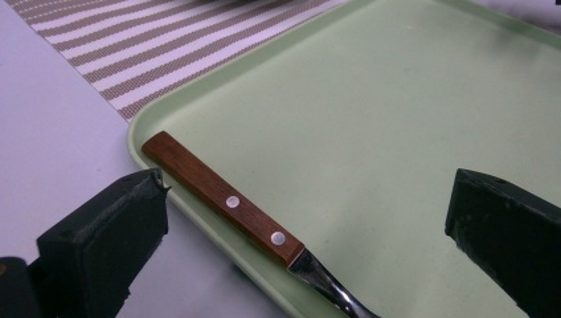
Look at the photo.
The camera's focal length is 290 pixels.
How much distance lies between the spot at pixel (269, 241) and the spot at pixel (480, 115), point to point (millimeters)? 195 millimeters
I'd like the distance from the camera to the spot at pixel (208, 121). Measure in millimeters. 183 millimeters
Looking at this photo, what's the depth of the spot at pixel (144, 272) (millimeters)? 129 millimeters
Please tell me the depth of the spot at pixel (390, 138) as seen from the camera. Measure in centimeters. 19.3 centimeters
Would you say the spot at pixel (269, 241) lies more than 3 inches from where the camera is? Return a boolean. True
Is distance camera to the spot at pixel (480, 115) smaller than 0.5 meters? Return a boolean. True
